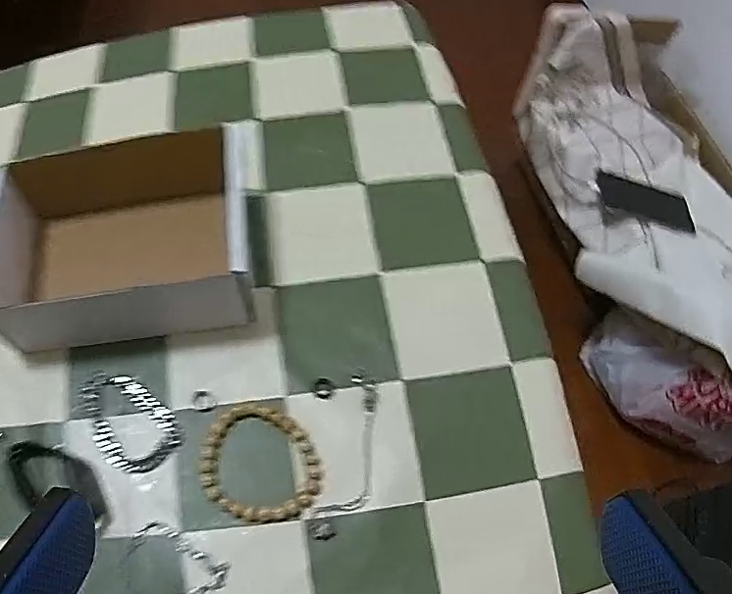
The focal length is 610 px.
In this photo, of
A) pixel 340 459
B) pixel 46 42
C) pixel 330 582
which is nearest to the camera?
pixel 330 582

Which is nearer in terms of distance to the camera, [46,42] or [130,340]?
[130,340]

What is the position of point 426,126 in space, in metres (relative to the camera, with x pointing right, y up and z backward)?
(0.052, 0.146, -0.503)

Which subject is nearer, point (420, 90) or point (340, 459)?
point (340, 459)

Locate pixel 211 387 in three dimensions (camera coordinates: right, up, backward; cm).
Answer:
(-10.3, -6.0, -39.0)

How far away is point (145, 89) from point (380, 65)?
219 mm

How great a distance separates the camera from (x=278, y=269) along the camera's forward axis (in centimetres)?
43.4

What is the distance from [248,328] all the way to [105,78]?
30.9cm

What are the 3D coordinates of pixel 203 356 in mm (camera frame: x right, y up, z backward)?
(-110, -40, -400)

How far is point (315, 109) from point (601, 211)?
473 mm

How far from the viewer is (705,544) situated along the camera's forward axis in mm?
747

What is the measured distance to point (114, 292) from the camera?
349mm

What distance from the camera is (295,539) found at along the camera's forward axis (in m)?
0.35

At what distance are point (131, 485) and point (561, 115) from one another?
767mm

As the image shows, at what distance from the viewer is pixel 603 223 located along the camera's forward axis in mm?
796

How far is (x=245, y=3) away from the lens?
4.145 ft

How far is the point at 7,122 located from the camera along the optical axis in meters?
0.49

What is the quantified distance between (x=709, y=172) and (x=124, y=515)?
94.7cm

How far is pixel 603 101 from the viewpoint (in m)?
0.88

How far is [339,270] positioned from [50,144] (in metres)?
0.29

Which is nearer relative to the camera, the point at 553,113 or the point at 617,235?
the point at 617,235

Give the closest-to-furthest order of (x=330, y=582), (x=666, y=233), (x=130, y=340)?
(x=330, y=582), (x=130, y=340), (x=666, y=233)

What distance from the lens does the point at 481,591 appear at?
338 mm
